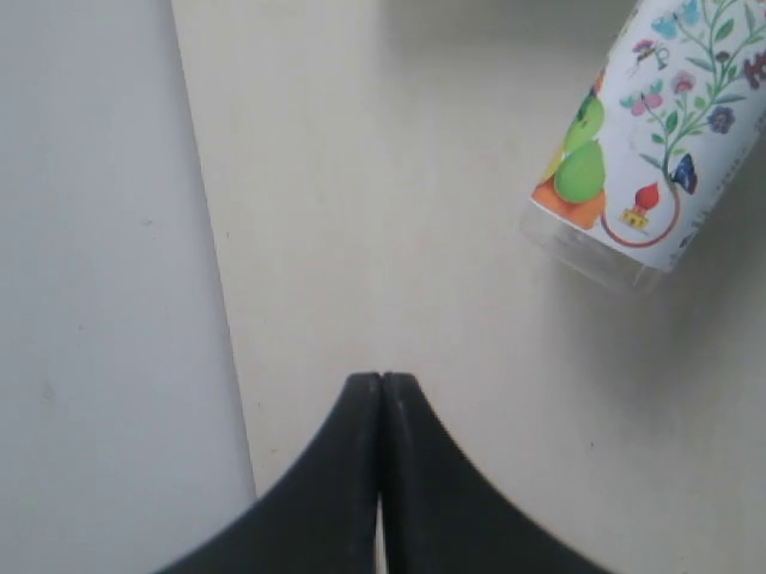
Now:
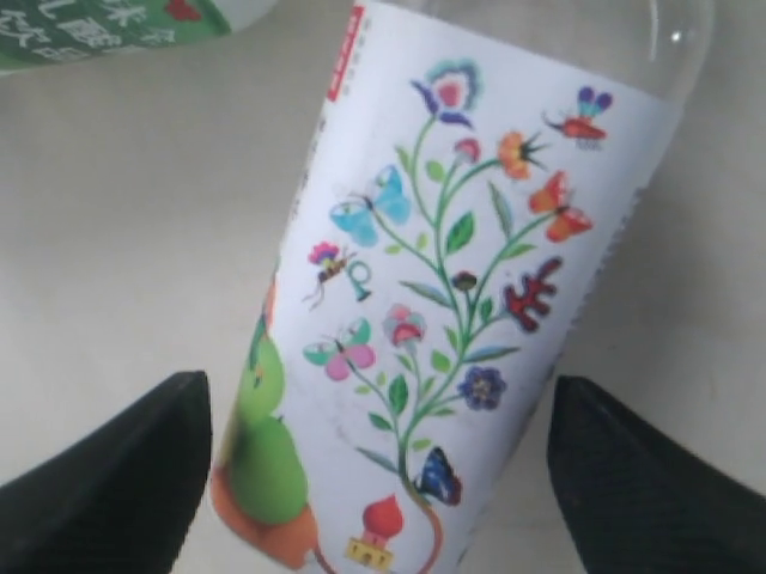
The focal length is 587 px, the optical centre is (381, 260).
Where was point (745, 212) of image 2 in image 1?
out of view
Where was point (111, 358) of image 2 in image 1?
[433, 137]
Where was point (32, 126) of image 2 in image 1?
out of view
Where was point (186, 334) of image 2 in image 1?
[488, 131]
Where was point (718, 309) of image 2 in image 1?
out of view
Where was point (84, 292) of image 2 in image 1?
[432, 92]
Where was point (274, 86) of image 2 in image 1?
out of view
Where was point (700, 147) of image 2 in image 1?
out of view
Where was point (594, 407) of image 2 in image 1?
on the gripper
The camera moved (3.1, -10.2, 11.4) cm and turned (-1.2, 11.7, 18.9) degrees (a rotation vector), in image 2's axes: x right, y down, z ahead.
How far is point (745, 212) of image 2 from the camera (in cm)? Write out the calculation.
Match in image 1: out of view, so can't triangulate
Depth by eye: about 14.4 cm
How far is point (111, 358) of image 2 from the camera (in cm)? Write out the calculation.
Match in image 1: (433, 137)
Lens distortion: small
Corrected for the turn = (433, 137) rotated by (1.2, -11.7, -18.9) degrees = (269, 132)
Parallax in y = 132 - 358 = -226 px
Pixels from centre = 132 - 260 = -128 px
Depth = (focal length * move down - pixels from centre * move ahead) / parallax = (587 * (-10.2) - (-128) * 11.4) / (-226) = (-5987.4 - (-1459.2)) / (-226) = -4528.2 / (-226) = 20.0 cm
